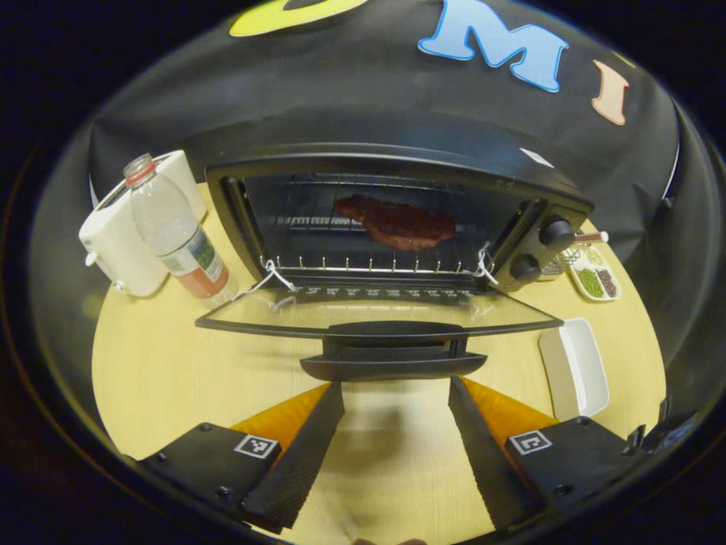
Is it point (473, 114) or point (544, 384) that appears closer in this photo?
point (544, 384)

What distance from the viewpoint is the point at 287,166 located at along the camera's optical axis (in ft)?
0.425

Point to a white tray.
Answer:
[574,366]

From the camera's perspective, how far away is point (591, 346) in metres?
0.195

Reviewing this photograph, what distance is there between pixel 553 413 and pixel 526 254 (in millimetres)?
226

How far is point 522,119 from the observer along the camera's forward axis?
14.40 inches

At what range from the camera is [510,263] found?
0.658 ft

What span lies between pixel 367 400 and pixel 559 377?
0.720ft

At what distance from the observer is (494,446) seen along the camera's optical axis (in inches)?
2.28

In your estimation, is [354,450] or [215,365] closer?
[354,450]

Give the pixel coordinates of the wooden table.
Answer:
(155, 362)

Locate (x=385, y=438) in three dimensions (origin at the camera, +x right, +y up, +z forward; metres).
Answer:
(0.016, -0.181, 0.181)

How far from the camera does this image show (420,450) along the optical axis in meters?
0.170

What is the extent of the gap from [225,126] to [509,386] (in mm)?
716

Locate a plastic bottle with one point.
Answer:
[178,238]

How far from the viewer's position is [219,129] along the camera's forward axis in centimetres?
37.6

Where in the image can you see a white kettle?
[117,243]

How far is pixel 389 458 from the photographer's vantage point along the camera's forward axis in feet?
0.544

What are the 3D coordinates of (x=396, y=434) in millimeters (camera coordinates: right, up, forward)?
(27, -178, 183)

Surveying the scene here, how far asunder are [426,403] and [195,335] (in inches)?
11.25

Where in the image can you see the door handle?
(393, 365)

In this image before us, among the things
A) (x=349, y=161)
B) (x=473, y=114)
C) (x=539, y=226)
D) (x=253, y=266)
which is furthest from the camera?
(x=473, y=114)
